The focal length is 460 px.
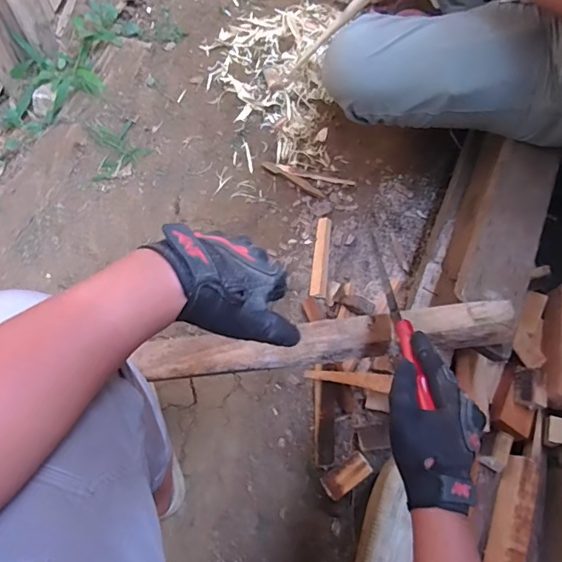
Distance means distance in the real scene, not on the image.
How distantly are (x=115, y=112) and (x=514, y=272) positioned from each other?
922mm

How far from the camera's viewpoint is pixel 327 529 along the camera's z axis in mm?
772

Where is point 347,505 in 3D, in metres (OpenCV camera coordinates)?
(0.114, 0.382, 0.783)

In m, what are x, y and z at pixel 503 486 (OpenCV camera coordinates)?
(0.353, 0.325, 0.729)

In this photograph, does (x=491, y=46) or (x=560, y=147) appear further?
(x=560, y=147)

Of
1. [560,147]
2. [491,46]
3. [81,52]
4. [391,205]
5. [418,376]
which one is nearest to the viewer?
[418,376]

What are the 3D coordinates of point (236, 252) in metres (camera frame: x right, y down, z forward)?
(-0.036, -0.023, 0.370)

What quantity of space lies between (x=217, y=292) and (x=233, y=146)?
808mm

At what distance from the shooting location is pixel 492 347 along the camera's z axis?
0.67m

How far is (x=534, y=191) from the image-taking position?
805mm

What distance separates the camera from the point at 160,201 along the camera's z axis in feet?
3.34

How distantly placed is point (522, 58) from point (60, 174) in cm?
92.4

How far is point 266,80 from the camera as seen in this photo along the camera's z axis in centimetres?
109.2

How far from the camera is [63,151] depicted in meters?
1.04

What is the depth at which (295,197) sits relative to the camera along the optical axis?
1.02 m

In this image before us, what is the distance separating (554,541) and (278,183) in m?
0.81

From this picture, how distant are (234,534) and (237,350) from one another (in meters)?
0.33

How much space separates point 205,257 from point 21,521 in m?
0.22

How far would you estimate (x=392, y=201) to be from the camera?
1010mm

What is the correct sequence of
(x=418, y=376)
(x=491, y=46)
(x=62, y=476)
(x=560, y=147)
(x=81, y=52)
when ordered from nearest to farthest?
(x=62, y=476) < (x=418, y=376) < (x=491, y=46) < (x=560, y=147) < (x=81, y=52)

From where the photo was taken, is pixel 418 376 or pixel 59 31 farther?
pixel 59 31

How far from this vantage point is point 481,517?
712 millimetres

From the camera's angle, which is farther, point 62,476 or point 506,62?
point 506,62
